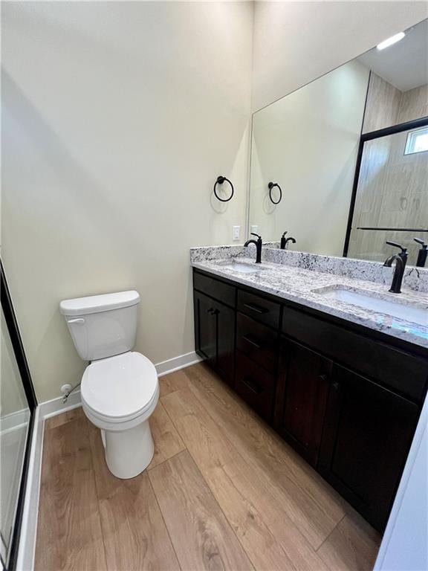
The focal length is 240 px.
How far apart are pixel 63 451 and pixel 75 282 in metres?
0.96

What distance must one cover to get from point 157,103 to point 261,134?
0.83 metres

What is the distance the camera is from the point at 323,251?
159 centimetres

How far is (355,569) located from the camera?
0.89 m

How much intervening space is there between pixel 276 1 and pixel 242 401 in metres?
2.69

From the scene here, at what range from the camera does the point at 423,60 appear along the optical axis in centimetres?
108

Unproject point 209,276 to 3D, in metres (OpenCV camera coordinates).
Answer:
(-0.03, -0.06, 1.71)

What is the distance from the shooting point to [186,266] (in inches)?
73.9

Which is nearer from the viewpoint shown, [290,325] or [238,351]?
[290,325]

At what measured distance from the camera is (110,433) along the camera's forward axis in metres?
1.18

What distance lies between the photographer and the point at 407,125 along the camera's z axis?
1148 mm

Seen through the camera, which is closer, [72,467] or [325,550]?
[325,550]

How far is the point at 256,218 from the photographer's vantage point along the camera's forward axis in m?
2.05

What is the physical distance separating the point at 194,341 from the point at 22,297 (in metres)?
1.24

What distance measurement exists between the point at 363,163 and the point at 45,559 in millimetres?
2324

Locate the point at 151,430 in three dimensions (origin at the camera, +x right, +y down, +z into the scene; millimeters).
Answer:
(-388, 894, 1476)

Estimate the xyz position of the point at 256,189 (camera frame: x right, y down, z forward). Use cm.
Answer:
(36, -81, 201)

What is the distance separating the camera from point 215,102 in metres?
1.72

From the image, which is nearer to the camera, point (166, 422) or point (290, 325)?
point (290, 325)

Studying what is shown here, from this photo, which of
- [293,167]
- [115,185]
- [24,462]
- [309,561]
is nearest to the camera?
[309,561]

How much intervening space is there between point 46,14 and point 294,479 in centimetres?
259

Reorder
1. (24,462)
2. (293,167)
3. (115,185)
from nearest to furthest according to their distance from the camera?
(24,462), (115,185), (293,167)

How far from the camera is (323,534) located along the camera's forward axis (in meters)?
0.99
